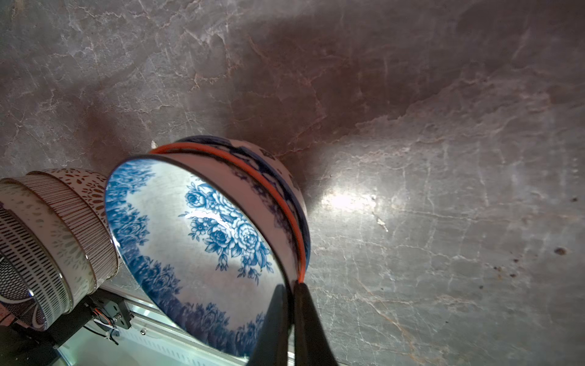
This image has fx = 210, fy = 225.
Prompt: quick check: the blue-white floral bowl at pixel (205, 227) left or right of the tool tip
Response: left

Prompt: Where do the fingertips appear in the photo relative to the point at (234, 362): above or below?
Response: above

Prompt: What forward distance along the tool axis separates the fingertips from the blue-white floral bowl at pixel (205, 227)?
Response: 0.061 meters

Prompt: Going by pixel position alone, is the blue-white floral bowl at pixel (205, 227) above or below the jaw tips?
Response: above

